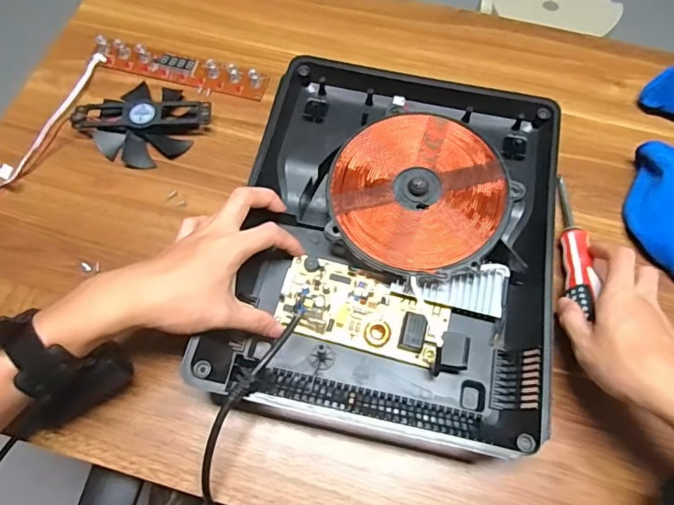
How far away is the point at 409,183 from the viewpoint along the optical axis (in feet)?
1.420

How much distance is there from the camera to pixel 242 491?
0.394m

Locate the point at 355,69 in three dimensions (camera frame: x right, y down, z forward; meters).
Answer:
(0.019, -0.192, 0.523)

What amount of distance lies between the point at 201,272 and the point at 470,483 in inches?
10.60

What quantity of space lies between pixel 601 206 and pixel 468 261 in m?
0.192

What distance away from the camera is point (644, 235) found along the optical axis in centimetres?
47.9

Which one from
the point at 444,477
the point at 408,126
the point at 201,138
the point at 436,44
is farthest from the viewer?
the point at 436,44

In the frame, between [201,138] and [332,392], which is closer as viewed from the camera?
[332,392]

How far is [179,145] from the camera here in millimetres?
525

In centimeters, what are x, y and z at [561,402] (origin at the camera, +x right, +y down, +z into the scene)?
(19.0, 12.8, 42.3)

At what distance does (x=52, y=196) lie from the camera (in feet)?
1.648

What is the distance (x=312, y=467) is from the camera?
40.2 cm

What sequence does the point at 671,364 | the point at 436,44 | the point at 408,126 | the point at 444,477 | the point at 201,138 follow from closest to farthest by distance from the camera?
1. the point at 671,364
2. the point at 444,477
3. the point at 408,126
4. the point at 201,138
5. the point at 436,44

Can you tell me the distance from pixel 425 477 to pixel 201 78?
18.36 inches

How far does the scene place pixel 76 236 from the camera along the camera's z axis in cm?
48.3

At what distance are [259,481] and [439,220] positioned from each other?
0.260 metres

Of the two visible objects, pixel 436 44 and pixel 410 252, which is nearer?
pixel 410 252

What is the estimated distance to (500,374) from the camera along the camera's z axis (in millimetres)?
414

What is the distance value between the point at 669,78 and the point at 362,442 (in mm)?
508

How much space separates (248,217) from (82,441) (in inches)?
9.03

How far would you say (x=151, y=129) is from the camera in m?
0.521

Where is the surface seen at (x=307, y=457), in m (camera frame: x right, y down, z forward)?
(-0.024, 0.166, 0.405)
